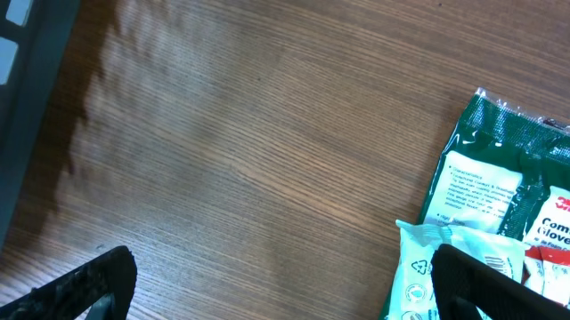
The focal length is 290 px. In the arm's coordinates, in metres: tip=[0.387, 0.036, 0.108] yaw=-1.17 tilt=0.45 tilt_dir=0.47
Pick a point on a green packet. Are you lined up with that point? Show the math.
Green packet: pixel (500, 179)
Spot straight below the gripper: (290, 205)
Offset right in the image: about 0.146 m
Offset up in the image: about 0.022 m
Image right, in the arm's axes = (cos(yaw), sin(yaw)) = (cos(-1.17), sin(-1.17)) = (0.390, -0.921)
Image up, in the arm's axes = (-sin(yaw), cos(yaw)) = (0.921, 0.390)
Move = offset right * image right + offset up * image up = 0.146 * (0.390, -0.921) + 0.022 * (0.921, 0.390) = (0.077, -0.126) m
Goal = tip + move = (0.387, 0.036) + (0.077, -0.126) = (0.464, -0.090) m
Distance to move = sqrt(0.077^2 + (-0.126)^2) = 0.148 m
Lined up (within 0.02 m)? 0.148 >= 0.02, so no
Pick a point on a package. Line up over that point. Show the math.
Package: pixel (497, 250)
Spot straight below the gripper: (290, 205)
Offset right in the image: about 0.135 m
Offset up in the image: about -0.023 m
Image right, in the arm's axes = (cos(yaw), sin(yaw)) = (cos(-1.17), sin(-1.17)) = (0.390, -0.921)
Image up, in the arm's axes = (-sin(yaw), cos(yaw)) = (0.921, 0.390)
Move = offset right * image right + offset up * image up = 0.135 * (0.390, -0.921) + (-0.023) * (0.921, 0.390) = (0.031, -0.133) m
Goal = tip + move = (0.387, 0.036) + (0.031, -0.133) = (0.418, -0.097) m
Distance to move = sqrt(0.031^2 + (-0.133)^2) = 0.137 m
Lined up before the move (within 0.02 m)? 0.137 >= 0.02, so no
